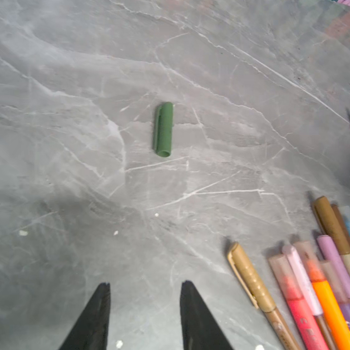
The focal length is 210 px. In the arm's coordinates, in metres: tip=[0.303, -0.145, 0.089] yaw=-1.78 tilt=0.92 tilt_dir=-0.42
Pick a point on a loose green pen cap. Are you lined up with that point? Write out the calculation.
Loose green pen cap: pixel (164, 129)
Spot straight below the gripper: (118, 287)
Gap right in the image ≈ 0.037 m
Gap up in the image ≈ 0.133 m
Image right, in the arm's axes = (cos(yaw), sin(yaw)) = (cos(-1.78), sin(-1.78)) = (-0.208, -0.978)
Image up, in the arm's axes = (-sin(yaw), cos(yaw)) = (0.978, -0.208)
Move = gap right * image right + gap up * image up = 0.037 * (-0.208, -0.978) + 0.133 * (0.978, -0.208) = (0.122, -0.064) m
New position = tip + move = (0.303, -0.145) + (0.122, -0.064) = (0.425, -0.209) m
Length of the move = sqrt(0.122^2 + (-0.064)^2) = 0.138 m
Lined up (within 0.02 m)? 0.138 >= 0.02, so no
